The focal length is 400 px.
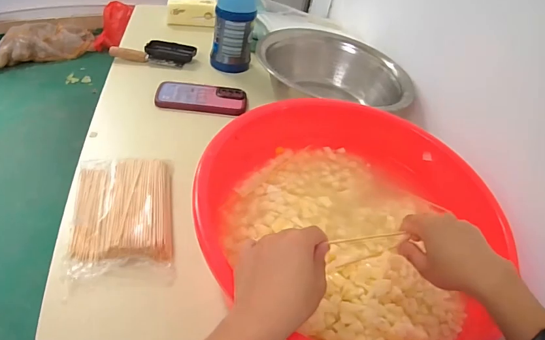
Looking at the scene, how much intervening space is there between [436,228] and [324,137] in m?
0.284

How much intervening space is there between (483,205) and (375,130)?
19.4 cm

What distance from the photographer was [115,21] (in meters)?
2.227

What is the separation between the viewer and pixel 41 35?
2.076m

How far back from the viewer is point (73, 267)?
1.394 ft

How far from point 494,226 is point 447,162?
0.399ft

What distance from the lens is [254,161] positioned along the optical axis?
0.524 metres

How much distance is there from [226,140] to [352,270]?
0.203 metres

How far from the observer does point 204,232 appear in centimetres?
36.1

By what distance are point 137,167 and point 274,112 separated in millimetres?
210

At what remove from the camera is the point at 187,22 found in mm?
992

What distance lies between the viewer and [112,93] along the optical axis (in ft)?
2.335

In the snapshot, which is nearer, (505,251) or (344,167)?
(505,251)

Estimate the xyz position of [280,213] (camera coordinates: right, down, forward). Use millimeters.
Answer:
(10, 51, 476)

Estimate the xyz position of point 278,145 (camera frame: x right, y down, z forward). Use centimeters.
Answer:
(0.9, -3.4, 56.4)

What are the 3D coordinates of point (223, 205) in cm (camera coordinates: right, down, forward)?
(-5.8, 4.3, 47.5)

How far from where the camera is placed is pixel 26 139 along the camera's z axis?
1.671 m

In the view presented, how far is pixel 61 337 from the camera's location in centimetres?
36.6

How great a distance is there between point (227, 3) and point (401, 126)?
430 millimetres
